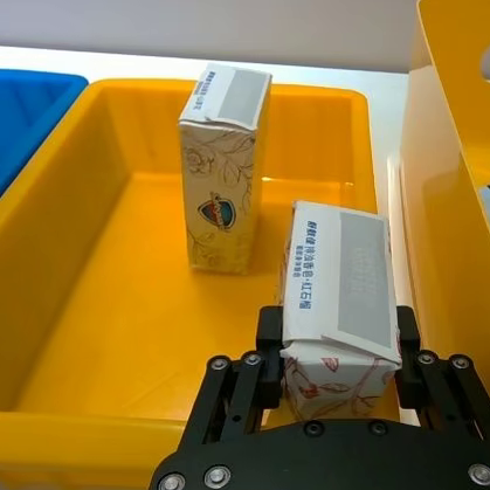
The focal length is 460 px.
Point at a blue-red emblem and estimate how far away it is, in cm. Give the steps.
Location: (216, 211)
Edge pixels: (206, 202), (234, 221)
Size in pixels = √((234 − 206)² + (221 − 202)²) = 34 px
True size ≈ 1.7 cm
Depth = focal length × true size ÷ size in pixels = 460 × 1.7 ÷ 34 = 23.0 cm
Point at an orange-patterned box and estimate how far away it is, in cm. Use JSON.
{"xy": [337, 304], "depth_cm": 15.1}
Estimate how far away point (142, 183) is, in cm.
32.1
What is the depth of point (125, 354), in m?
0.230
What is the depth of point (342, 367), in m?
0.144
